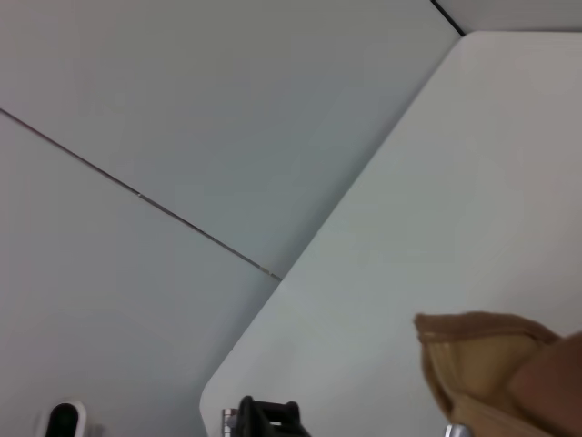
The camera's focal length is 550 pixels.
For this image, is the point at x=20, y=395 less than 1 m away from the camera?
yes
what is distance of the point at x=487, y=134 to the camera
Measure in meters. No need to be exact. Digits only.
0.57
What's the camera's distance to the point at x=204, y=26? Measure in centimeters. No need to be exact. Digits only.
61
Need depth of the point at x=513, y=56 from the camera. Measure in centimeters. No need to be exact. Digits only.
60
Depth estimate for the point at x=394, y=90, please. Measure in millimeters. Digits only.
721
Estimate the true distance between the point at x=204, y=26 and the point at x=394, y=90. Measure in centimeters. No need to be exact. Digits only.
26
